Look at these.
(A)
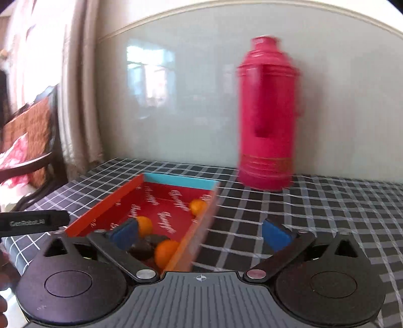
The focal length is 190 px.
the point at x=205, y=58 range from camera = 19.5 inches.
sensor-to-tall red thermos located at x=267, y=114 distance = 13.9 inches.
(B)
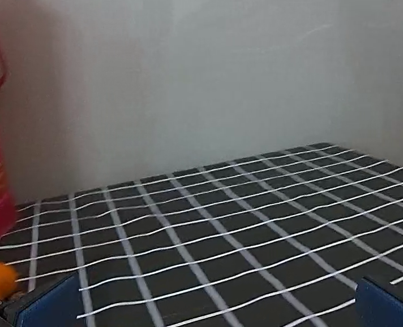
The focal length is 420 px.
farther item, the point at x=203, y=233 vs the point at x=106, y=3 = The point at x=106, y=3.
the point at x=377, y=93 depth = 28.7 inches.
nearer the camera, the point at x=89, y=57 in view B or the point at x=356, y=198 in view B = The point at x=356, y=198 in view B.
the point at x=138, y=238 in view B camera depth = 16.0 inches.
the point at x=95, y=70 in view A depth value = 23.1 inches.
